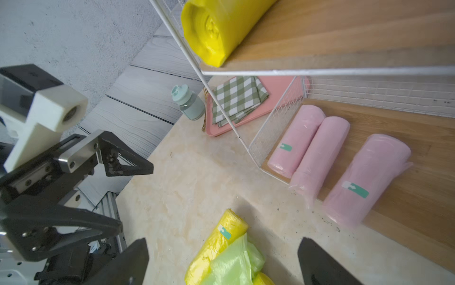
I need to know whether the green-checked cloth @ column 240, row 94 is less than 1 m from the hand's fingertips. Return JSON.

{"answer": true}

is it lined up with the yellow roll @ column 217, row 22 within 0.05 m or not
Return JSON.

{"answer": false}

sideways move needed to align with the pale pink cylindrical roll @ column 288, row 153? (in metres) Return JSON. Use signs: + is right.

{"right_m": 0.110}

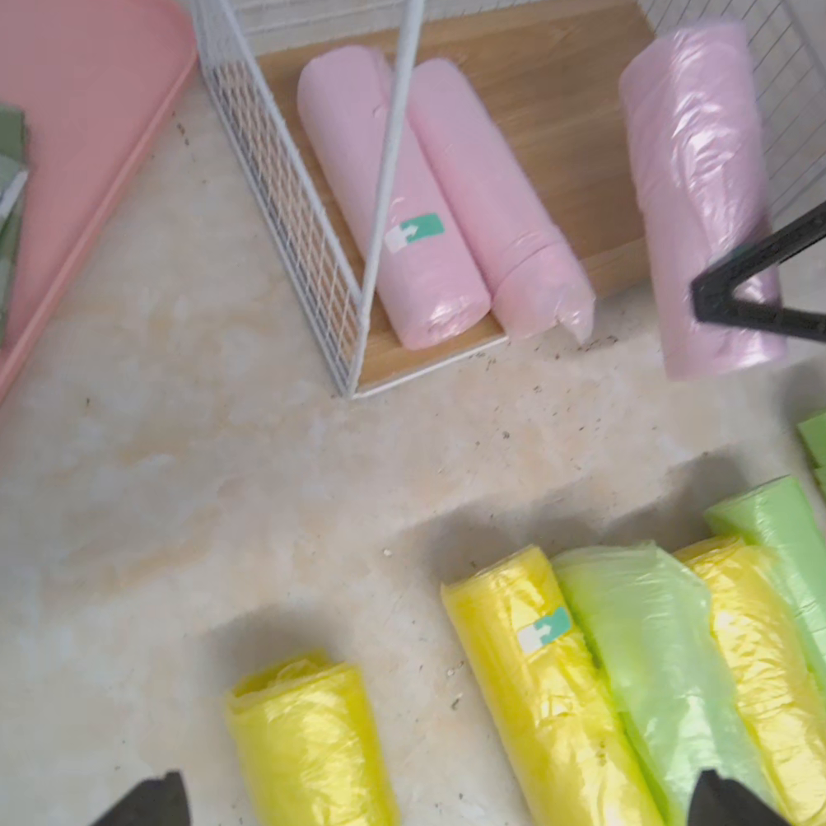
I need to know whether the yellow roll @ column 587, row 791 is less than 0.09 m from the hand's fingertips. Return JSON.

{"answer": false}

sideways move needed to align with the pink roll @ column 692, row 115? (in metres) Return JSON. Count right as positive.

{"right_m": 0.106}

